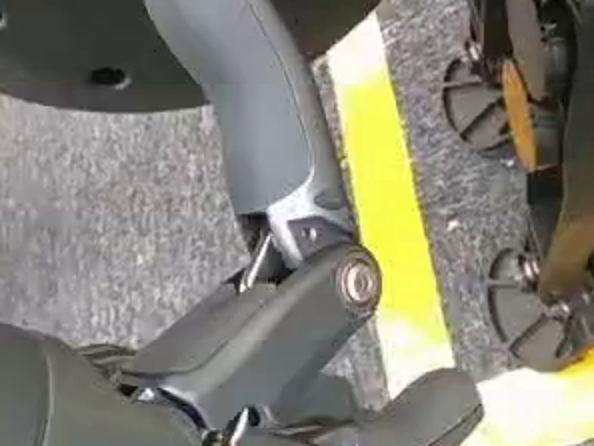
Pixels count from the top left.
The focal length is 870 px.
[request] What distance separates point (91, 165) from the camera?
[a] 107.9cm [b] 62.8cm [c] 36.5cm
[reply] a
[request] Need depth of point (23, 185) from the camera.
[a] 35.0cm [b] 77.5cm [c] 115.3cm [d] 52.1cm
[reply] c
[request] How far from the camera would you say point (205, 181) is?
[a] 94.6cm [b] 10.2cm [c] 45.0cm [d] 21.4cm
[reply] a
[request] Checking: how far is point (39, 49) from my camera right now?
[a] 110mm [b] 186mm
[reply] b
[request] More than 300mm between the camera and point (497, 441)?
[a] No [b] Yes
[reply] b
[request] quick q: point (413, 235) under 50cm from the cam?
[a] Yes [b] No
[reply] b
